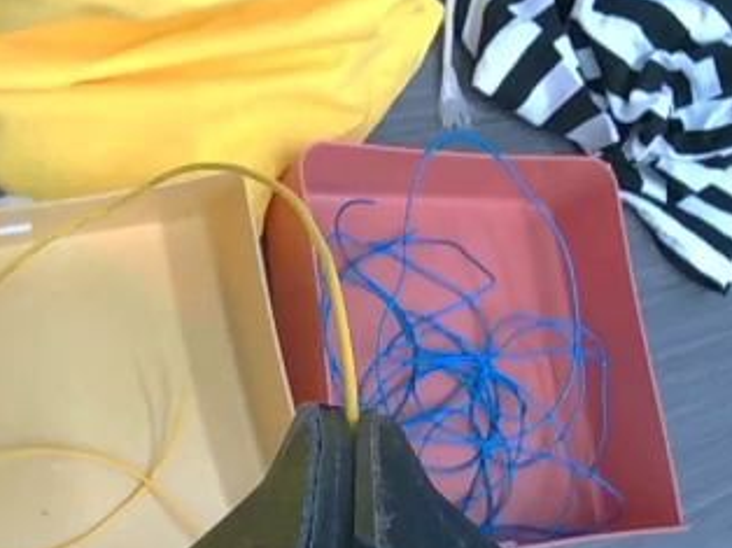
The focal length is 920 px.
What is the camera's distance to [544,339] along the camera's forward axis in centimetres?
51.4

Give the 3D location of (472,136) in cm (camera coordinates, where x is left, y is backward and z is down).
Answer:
(-5.6, -48.5, -7.2)

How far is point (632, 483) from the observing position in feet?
1.552

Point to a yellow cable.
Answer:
[152, 183]

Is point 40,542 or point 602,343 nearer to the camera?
point 40,542

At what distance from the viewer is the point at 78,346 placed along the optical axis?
0.403 metres

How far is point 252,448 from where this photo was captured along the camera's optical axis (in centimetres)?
42.0

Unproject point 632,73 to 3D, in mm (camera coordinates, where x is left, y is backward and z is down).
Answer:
(-153, -527, -114)

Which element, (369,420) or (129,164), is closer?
(369,420)

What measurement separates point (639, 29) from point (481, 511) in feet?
0.930

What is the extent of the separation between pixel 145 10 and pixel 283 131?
10.9 centimetres

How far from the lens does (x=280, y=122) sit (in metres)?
0.446

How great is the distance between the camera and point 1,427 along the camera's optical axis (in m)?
0.382

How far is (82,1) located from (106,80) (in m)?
0.070

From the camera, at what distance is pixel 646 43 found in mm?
519

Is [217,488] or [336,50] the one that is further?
[336,50]

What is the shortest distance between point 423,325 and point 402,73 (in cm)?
13.8

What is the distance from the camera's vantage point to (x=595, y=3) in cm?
53.0
